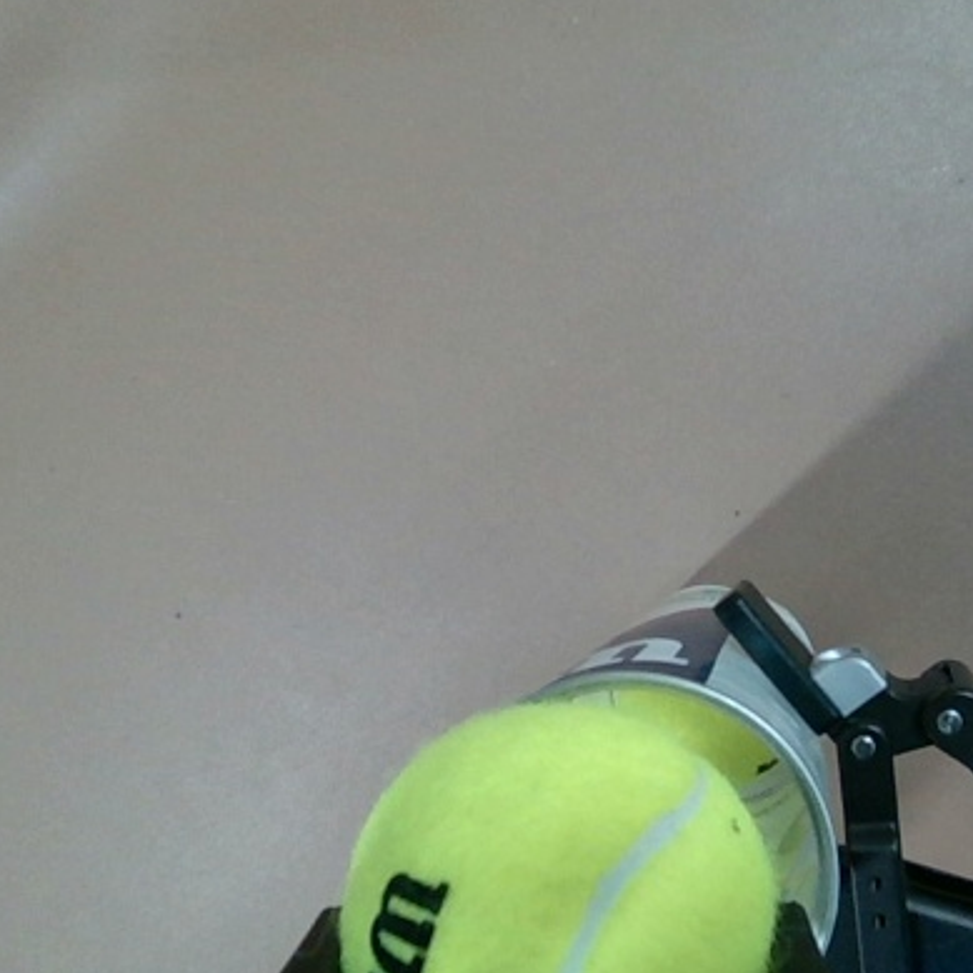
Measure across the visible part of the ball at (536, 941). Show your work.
Real span ≈ 5.8 cm
Opposite edges: (338, 926), (769, 960)
Span in the image = √((769 − 338)² + (960 − 926)²) = 432 px
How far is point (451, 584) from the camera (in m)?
0.391
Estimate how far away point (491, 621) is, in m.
0.392
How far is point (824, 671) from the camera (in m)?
0.221
